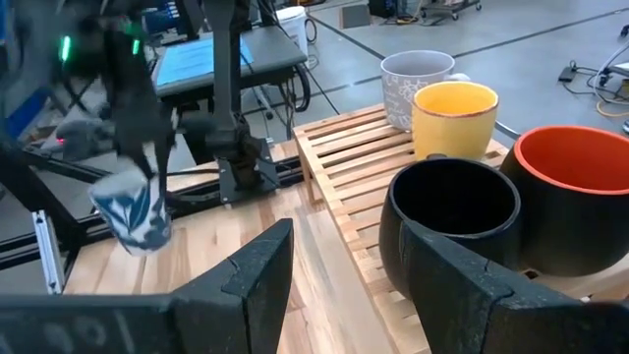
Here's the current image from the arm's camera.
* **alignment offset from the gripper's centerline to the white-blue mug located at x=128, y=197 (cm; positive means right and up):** -25.7, -11.2
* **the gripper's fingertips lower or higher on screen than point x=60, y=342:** higher
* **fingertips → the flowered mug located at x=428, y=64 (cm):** 43.5
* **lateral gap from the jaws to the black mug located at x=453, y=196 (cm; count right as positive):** 10.5
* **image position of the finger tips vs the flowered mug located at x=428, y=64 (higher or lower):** lower
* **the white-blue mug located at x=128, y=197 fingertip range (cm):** 39.9
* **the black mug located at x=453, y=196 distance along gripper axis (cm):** 15.4
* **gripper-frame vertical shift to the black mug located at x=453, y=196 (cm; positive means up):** -5.4
